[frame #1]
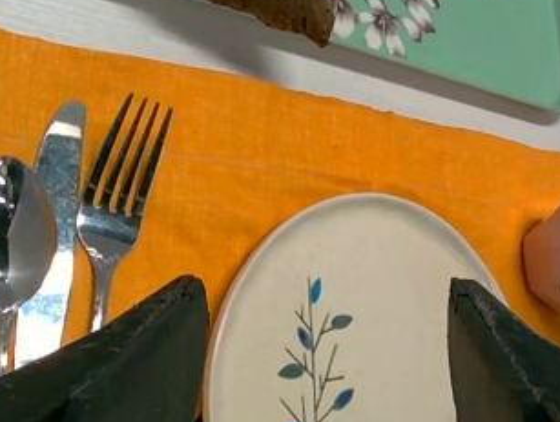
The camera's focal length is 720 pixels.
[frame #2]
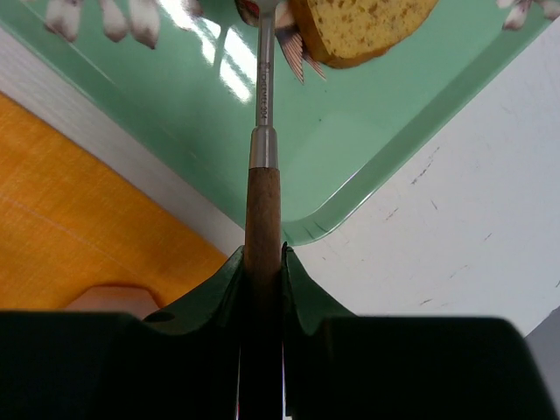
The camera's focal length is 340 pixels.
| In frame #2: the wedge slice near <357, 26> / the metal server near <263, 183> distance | 11.2cm |
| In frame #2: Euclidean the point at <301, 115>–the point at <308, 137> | 1.5cm |
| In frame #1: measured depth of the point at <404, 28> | 43.3cm |
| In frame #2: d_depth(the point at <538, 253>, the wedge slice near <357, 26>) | 16.3cm |
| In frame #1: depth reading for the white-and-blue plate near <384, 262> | 37.4cm |
